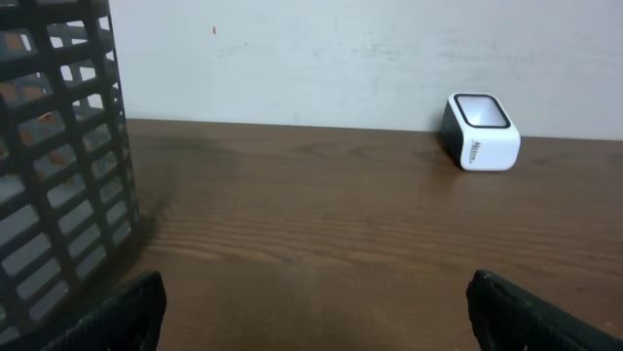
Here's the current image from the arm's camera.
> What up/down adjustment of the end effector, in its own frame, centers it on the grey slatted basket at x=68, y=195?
1.3 in down
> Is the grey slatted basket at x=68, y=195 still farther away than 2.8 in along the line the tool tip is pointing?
yes
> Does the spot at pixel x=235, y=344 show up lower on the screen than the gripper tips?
yes
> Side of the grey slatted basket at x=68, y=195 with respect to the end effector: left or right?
left
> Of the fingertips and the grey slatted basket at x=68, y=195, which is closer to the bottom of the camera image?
the fingertips
